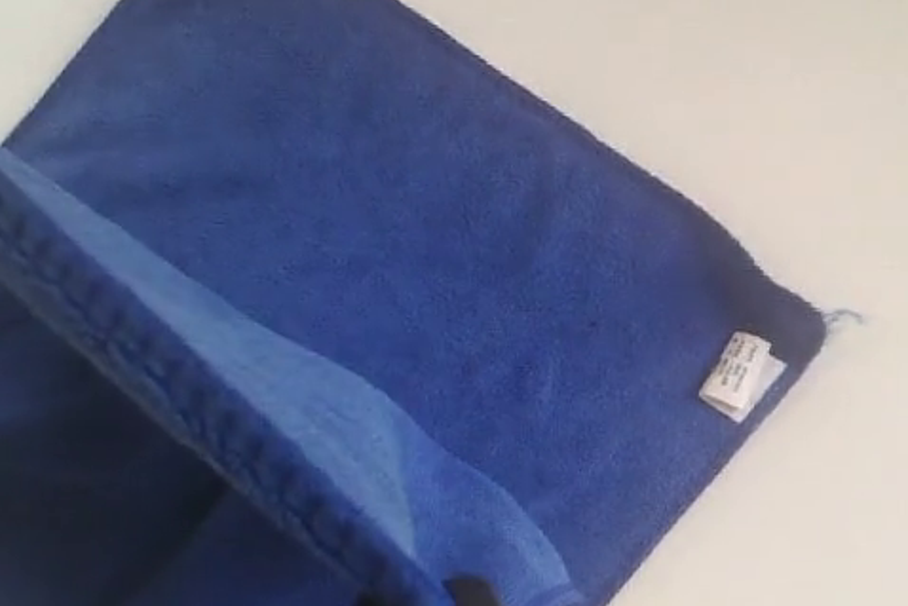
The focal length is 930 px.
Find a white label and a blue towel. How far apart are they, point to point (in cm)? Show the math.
White label: pixel (749, 371), depth ≈ 32.7 cm
Blue towel: pixel (297, 323), depth ≈ 34.0 cm
Gap in the image plane ≈ 16.0 cm
Depth gap = 34.0 - 32.7 = 1.3 cm
Straight-line distance = √(gap in the image plane² + depth gap²) = √(16.0² + 1.3²) = 16.1 cm
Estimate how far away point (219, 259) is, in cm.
34.6
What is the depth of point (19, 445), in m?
0.343
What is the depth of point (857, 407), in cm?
32.3
